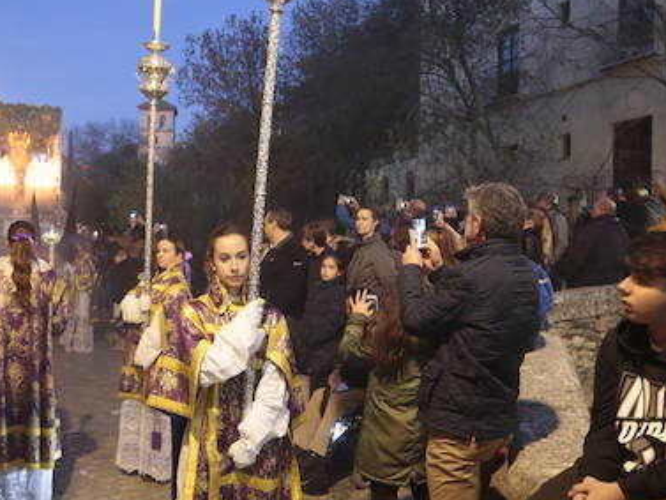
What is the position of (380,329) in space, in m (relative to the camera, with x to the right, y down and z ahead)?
(0.24, 0.41, 4.63)

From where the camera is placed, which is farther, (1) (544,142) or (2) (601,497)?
(1) (544,142)

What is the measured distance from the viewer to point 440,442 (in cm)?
382

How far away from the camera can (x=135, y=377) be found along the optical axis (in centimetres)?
690

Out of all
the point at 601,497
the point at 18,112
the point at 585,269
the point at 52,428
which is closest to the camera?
the point at 601,497

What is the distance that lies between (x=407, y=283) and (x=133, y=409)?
146 inches

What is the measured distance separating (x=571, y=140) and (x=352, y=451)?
1810cm

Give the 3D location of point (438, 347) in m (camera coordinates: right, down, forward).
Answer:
(0.47, 0.44, 4.04)

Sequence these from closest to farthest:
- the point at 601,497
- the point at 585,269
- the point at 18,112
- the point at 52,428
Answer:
the point at 601,497
the point at 52,428
the point at 585,269
the point at 18,112

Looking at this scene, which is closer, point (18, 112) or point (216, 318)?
point (216, 318)

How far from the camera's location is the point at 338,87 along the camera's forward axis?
79.4 feet

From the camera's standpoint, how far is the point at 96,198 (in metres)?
46.1

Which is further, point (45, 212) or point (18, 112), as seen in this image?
point (18, 112)

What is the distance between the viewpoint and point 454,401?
12.4ft

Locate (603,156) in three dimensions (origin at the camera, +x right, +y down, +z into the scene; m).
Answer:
(6.58, -2.27, 22.28)

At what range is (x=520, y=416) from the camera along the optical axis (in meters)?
4.93

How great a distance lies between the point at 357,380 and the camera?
22.9 ft

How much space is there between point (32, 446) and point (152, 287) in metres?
1.97

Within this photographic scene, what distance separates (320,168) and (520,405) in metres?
20.4

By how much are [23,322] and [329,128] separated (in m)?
19.2

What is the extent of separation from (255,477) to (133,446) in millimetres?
3293

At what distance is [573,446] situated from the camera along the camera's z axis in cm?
425

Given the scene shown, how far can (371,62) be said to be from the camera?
23444 mm
